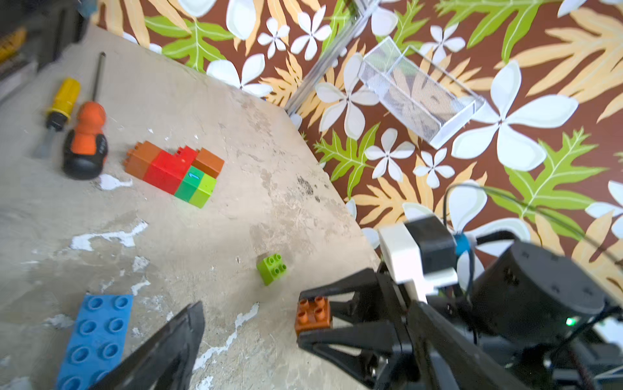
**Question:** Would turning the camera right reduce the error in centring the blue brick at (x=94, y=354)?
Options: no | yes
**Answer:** no

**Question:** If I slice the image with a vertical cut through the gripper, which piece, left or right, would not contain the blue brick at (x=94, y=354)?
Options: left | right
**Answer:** right

